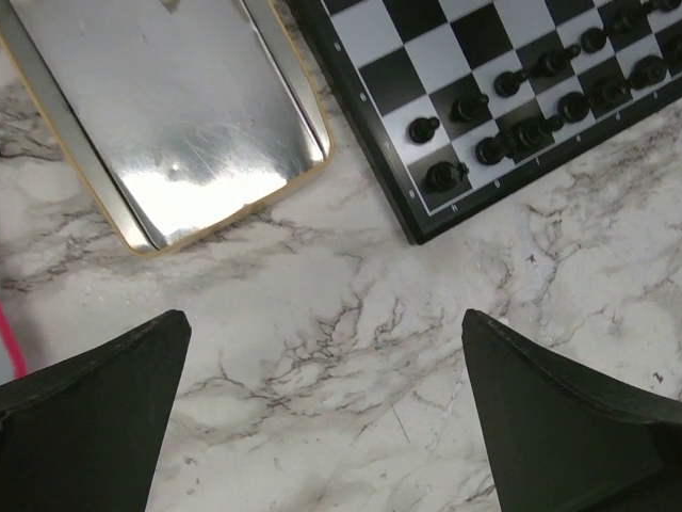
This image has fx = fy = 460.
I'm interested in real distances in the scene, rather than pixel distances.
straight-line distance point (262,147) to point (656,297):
296 mm
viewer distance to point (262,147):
276 mm
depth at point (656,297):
329 mm
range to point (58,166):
262 mm
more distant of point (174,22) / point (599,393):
Point (174,22)
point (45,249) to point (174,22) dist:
149 mm
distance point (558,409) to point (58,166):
280 mm
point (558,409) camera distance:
82 mm
